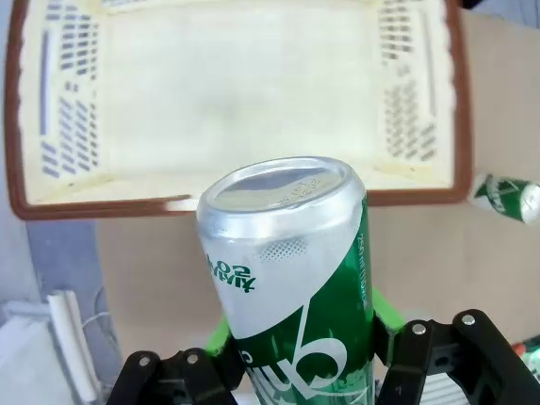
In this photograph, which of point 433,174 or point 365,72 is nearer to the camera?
point 433,174

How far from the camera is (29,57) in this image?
0.761 ft

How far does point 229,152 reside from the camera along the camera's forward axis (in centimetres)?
43.1

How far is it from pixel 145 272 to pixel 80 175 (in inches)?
6.78

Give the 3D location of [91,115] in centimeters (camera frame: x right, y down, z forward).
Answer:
(-22.3, -10.9, 37.7)

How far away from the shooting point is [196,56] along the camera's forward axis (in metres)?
0.409

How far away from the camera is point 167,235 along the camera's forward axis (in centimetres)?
44.7

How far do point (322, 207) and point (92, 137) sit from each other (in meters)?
0.386

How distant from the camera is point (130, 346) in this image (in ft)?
1.540

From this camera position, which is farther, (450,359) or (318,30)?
(318,30)

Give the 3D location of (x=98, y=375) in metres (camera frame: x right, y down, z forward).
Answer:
(-0.895, 0.876, 1.443)

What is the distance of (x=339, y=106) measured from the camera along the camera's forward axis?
428 millimetres

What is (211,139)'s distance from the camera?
0.428 m

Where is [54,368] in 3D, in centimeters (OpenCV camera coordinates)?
(-102.0, 76.0, 123.2)

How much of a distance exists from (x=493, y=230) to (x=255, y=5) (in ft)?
1.618

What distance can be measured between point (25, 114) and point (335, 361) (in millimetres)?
301

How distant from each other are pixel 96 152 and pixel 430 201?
0.381m

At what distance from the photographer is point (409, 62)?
317 millimetres

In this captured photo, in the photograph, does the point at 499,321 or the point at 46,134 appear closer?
the point at 46,134

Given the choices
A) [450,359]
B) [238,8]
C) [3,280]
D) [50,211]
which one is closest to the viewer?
[450,359]

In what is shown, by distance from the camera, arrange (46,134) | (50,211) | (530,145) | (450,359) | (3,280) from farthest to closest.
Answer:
(3,280), (530,145), (46,134), (50,211), (450,359)

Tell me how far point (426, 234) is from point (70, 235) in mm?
1420

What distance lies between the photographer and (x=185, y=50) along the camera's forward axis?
0.407m
